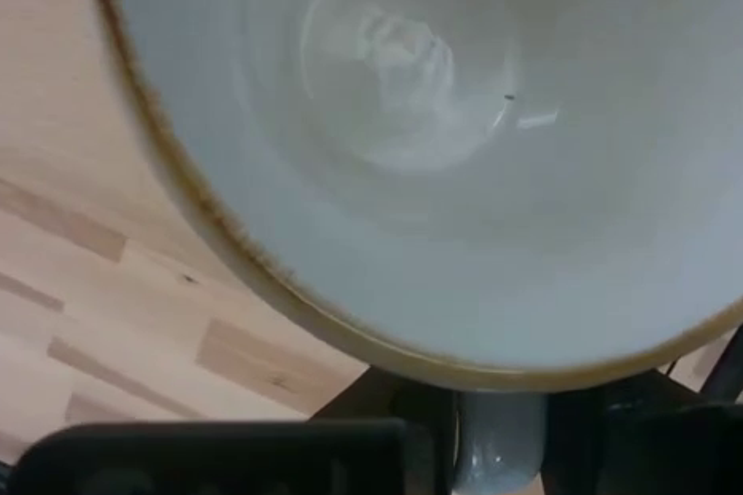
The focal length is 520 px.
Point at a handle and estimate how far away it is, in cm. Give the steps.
Pixel: (500, 448)
Endpoints: (458, 443), (543, 447)
Size in the image = √((543 − 458)² + (447 − 443)²) = 85 px
Real size ≈ 1.3 cm
Distance from the camera = focal length × real size ÷ size in the image = 520 × 1.3 ÷ 85 = 8.0 cm
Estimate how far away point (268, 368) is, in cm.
36.5
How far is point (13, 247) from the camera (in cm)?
35.9
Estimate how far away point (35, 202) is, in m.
0.353
